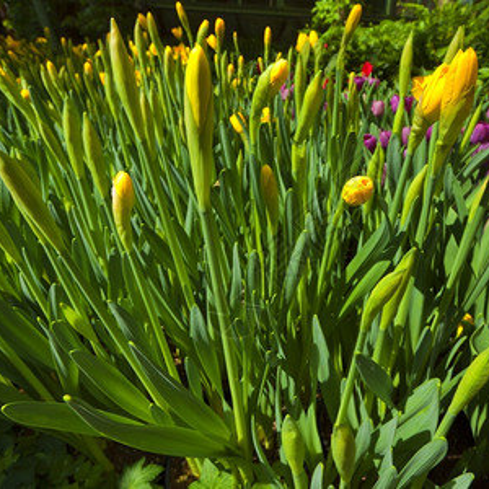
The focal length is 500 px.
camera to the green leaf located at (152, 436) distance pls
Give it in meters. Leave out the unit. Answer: 0.255
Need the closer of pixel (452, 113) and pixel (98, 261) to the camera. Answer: pixel (452, 113)
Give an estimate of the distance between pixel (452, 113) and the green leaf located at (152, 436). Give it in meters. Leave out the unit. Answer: 0.217
